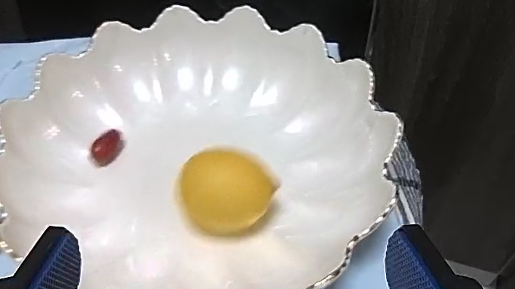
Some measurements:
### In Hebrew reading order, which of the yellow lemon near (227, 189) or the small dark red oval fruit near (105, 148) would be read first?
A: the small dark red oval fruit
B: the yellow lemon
B

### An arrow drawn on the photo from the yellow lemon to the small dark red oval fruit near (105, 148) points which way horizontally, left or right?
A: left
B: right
A

